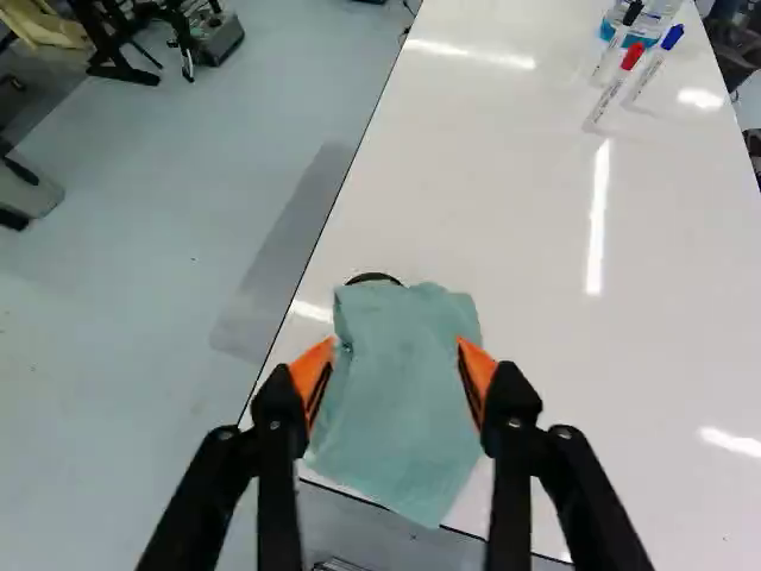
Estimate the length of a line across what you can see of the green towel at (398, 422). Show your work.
Actual size ≈ 20.7 cm
Edge pixels: (384, 505), (423, 284)
Size in the image = √((423 - 384)² + (505 - 284)²) = 224 px
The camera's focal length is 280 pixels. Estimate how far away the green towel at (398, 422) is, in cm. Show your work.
Depth = focal length × actual size / size in the image = 280 × 20.7 / 224 = 25.9 cm
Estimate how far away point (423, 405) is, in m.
0.255
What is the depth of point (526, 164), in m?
0.414
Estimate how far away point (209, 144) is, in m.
1.520
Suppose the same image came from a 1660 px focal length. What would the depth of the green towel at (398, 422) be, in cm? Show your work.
Depth = focal length × actual size / size in the image = 1660 × 20.7 / 224 = 153.4 cm
